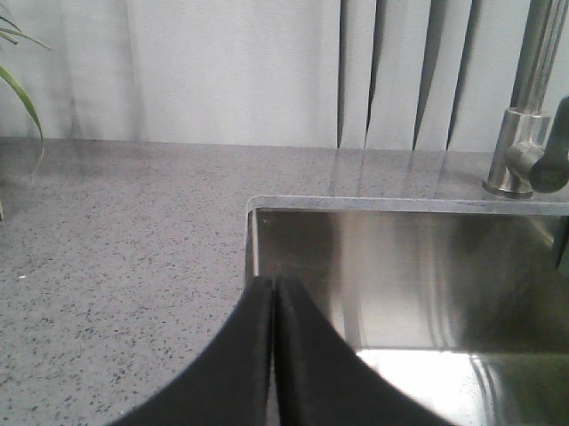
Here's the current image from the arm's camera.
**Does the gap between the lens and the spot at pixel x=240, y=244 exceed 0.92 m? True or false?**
false

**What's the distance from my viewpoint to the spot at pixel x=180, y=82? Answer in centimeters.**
60.3

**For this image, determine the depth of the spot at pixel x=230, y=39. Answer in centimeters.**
58.4

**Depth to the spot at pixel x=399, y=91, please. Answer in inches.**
24.0

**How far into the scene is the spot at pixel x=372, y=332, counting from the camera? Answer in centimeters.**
53.3

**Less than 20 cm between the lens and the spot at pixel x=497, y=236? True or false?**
false

